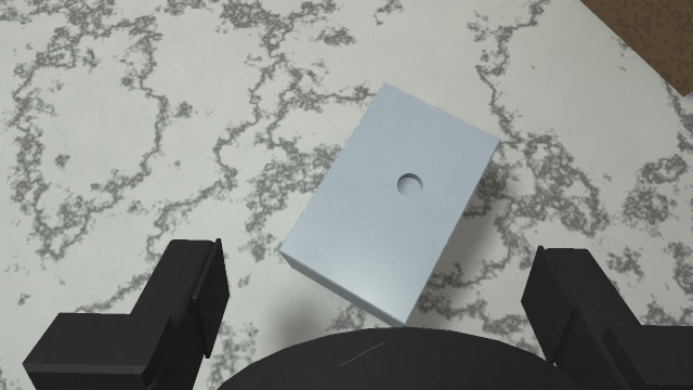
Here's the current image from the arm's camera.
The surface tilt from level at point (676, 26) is 90 deg.
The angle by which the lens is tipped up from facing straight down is 18 deg.
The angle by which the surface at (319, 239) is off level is 0 deg.
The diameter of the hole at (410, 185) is 0.009 m.
